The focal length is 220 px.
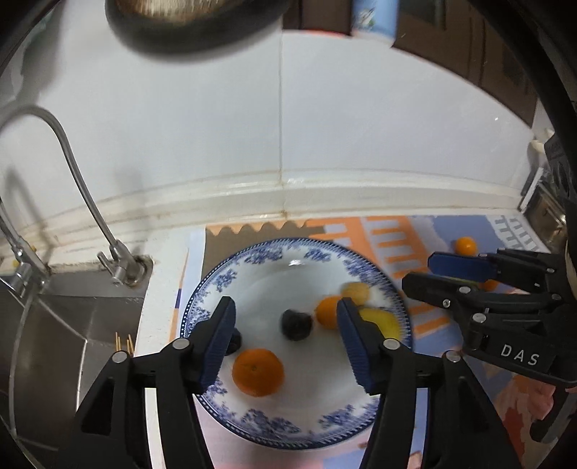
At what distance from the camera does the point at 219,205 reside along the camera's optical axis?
29.2cm

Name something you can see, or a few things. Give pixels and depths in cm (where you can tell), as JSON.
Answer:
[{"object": "steel sink", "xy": [54, 324]}, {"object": "tall faucet", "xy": [83, 191]}, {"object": "dark plum", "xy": [296, 324], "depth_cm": 17.5}, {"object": "blue-and-white plate", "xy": [252, 260], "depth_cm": 24.3}, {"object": "dark pan", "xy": [190, 21]}, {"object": "yellow fruit", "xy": [384, 320], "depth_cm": 15.4}]

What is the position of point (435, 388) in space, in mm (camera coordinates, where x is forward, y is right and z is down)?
(54, 54, 52)

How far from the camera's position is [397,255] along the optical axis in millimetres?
260

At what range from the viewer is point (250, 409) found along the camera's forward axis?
137mm

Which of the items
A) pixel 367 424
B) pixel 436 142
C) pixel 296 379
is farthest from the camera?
pixel 436 142

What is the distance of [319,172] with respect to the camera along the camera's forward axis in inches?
11.55

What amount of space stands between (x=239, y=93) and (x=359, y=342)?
0.255 metres

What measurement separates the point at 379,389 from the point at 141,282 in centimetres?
28.9

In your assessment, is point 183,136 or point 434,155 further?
point 434,155

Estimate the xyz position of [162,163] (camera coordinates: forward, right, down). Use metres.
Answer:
(0.245, -0.163, -0.107)

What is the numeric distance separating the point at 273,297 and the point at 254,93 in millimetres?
224

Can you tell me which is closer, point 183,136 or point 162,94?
point 162,94

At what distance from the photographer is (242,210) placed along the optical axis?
0.302 metres

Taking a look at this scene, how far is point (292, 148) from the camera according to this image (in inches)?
10.34

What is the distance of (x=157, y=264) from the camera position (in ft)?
0.828

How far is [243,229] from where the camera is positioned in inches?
11.12

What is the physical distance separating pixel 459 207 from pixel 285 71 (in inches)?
15.92
